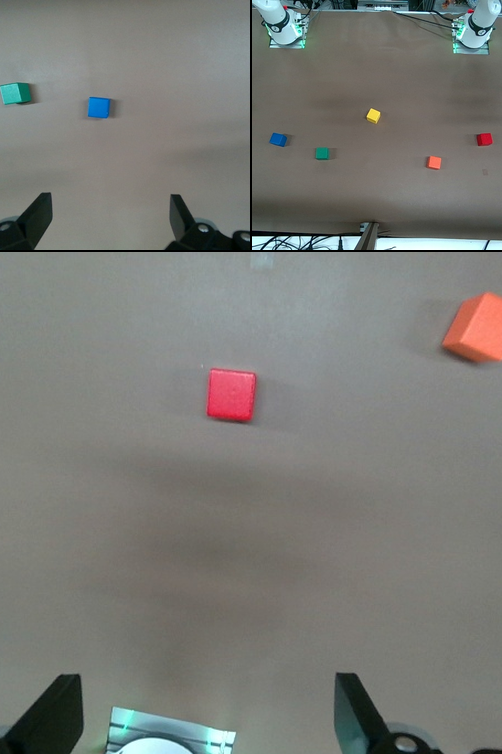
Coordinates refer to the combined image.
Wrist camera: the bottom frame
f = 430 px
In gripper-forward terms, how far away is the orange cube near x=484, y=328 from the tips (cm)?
27.9

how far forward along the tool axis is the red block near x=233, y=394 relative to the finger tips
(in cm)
30.6

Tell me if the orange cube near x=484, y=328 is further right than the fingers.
yes

